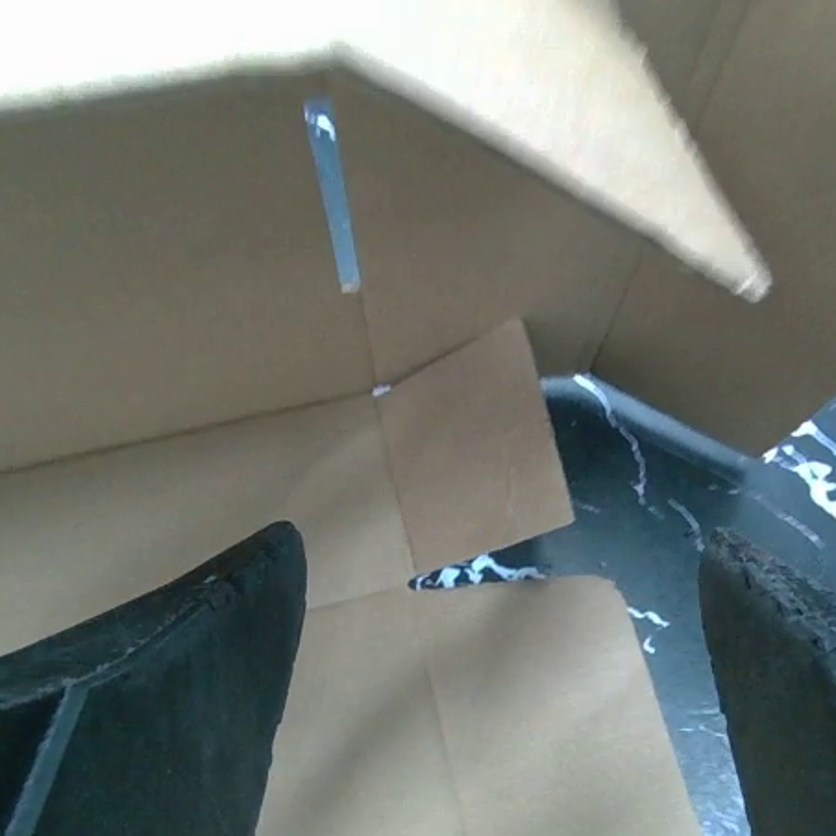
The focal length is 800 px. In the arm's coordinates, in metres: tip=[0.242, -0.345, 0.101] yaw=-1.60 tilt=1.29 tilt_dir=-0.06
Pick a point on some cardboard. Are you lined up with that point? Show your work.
Cardboard: pixel (476, 772)
Spot straight below the gripper: (478, 630)
Error right in the image ≈ 0.001 m
Error up in the image ≈ -0.037 m
Image right, in the arm's axes = (cos(yaw), sin(yaw)) = (cos(-1.60), sin(-1.60)) = (-0.029, -1.000)
Image up, in the arm's axes = (-sin(yaw), cos(yaw)) = (1.000, -0.029)
Move = error right · image right + error up · image up = 0.001 · (-0.029, -1.000) + (-0.037) · (1.000, -0.029) = (-0.037, 0.000) m
Goal = tip + move = (0.242, -0.345) + (-0.037, 0.000) = (0.205, -0.345) m
Distance to move = √((-0.037)² + 0.000²) = 0.037 m
Lined up (within 0.02 m)? 0.037 ≥ 0.02, so no
